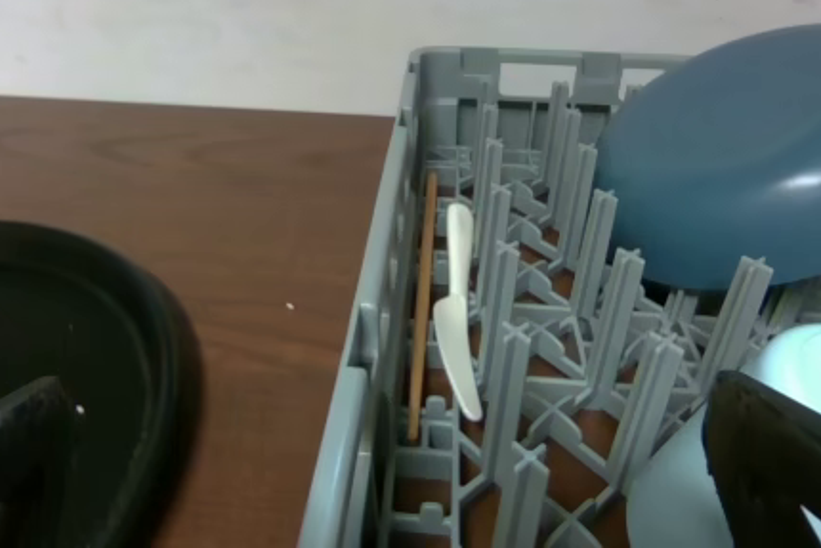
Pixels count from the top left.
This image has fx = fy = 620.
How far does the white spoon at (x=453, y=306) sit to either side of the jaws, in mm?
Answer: Right 33 millimeters.
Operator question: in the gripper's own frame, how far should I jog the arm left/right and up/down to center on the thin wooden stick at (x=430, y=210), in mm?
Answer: Right 26 millimeters; down 114 millimeters.
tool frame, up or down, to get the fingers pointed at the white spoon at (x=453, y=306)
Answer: Down.
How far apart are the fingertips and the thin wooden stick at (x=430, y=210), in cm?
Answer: 33.8 centimeters.
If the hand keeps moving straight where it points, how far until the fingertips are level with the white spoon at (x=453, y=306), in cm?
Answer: 20.7 centimeters.
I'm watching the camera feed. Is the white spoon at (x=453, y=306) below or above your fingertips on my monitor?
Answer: Above.
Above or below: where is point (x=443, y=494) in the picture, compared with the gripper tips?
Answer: Below.
